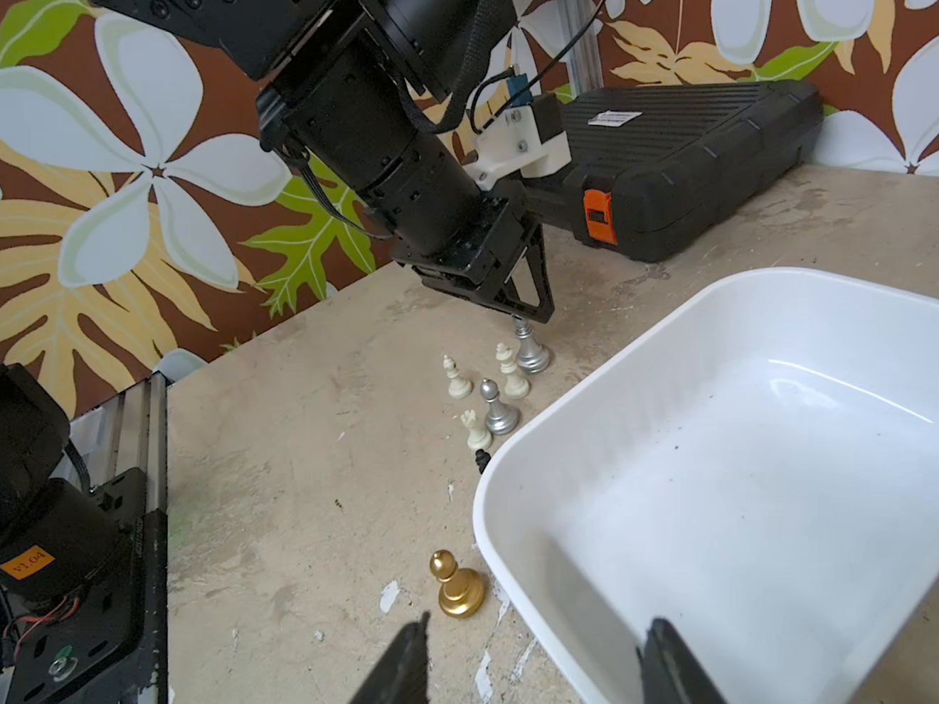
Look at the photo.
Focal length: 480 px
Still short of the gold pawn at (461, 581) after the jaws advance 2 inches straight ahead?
Yes
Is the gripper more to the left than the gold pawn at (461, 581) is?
No
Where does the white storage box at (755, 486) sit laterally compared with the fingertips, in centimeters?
right by 12.2
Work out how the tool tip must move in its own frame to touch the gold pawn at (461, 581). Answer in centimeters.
left by 4.0 / down by 12.1 / forward by 12.2
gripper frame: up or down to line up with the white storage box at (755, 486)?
down
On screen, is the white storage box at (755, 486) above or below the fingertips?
Above
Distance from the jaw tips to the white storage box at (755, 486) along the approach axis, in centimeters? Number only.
14.9
